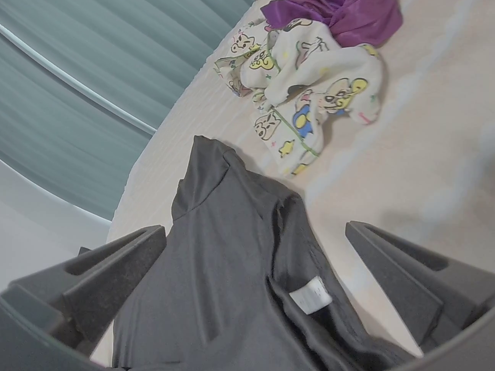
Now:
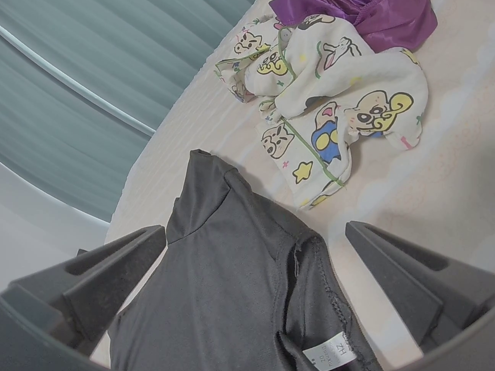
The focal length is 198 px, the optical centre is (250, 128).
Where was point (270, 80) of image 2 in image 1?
[260, 74]
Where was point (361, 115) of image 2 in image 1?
[327, 97]
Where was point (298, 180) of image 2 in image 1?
[282, 155]
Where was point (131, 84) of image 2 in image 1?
[132, 83]
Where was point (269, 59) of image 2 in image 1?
[259, 56]
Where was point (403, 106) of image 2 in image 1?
[360, 88]
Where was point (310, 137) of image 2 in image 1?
[291, 119]
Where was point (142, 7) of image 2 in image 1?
[143, 9]
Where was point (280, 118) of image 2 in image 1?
[270, 108]
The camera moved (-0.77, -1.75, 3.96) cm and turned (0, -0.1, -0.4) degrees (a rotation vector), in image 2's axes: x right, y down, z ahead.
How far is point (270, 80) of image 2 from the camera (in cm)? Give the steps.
Same point in image 1: (260, 74)
Lens distortion: small
Without the rotation = (260, 74) rotated by (0, 0.1, 0.4) degrees = (261, 74)
Shift in x = 261 - 270 = -9 px, too small to triangulate
Depth ~ 20.1 cm
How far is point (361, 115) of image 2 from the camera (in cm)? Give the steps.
Same point in image 1: (327, 97)
Lens distortion: too large to triangulate
Depth ~ 12.2 cm
